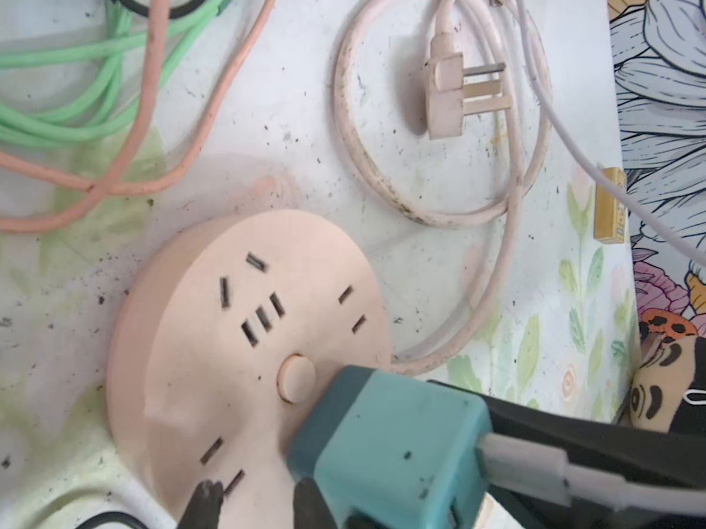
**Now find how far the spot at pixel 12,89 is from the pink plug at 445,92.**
17.4 centimeters.

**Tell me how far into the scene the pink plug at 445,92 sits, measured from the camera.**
20.4 centimeters.

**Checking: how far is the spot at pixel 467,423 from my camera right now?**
11.2 centimeters.

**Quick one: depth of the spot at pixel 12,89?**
9.3 centimeters.

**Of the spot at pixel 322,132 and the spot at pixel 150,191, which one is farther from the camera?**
The spot at pixel 322,132.

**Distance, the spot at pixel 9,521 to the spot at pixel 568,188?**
41.3 centimeters.

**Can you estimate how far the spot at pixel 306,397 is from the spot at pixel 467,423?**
4.6 centimeters.

